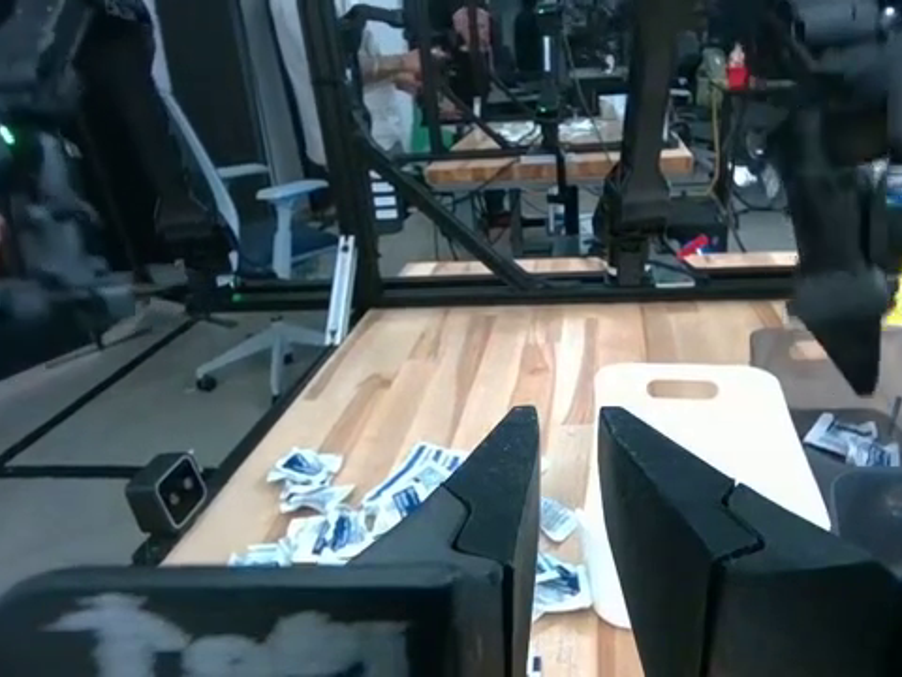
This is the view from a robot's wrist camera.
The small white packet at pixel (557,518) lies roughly 35.8 cm from the fingertips.
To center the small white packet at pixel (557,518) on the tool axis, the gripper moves 1.3 cm right and 22.6 cm down.
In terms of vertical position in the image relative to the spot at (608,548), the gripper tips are further up.
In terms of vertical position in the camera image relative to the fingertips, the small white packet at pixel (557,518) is further down.
